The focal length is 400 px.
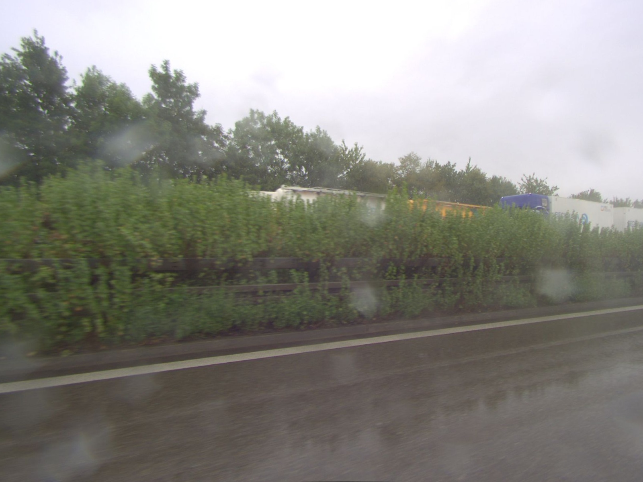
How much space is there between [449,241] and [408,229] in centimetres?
99

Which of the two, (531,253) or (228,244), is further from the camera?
(531,253)

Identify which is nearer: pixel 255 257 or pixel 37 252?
pixel 37 252

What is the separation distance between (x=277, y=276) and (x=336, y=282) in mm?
1066

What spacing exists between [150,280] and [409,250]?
4698mm

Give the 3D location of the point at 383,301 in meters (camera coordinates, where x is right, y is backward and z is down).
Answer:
(1.17, -7.31, 1.08)

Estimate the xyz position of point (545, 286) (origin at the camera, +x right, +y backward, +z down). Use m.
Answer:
(5.43, -9.23, 1.06)

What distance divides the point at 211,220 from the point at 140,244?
1.02 meters

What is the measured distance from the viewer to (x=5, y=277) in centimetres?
495

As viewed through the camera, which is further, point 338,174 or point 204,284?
point 338,174

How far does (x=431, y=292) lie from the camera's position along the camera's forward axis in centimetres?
843

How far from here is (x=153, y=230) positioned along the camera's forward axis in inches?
228

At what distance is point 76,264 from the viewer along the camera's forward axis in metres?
5.20

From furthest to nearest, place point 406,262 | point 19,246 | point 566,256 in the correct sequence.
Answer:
point 566,256 → point 406,262 → point 19,246

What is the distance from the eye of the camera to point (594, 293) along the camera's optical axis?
10.5 m

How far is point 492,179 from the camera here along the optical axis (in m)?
42.8

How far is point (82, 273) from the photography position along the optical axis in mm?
5168

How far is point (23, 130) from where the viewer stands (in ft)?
89.1

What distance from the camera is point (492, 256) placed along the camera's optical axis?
898cm

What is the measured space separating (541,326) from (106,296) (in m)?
9.11

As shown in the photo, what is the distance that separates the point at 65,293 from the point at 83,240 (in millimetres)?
819

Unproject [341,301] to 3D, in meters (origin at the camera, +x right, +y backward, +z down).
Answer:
(0.36, -7.01, 1.03)

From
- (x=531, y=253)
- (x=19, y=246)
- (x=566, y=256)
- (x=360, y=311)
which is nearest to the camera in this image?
(x=19, y=246)
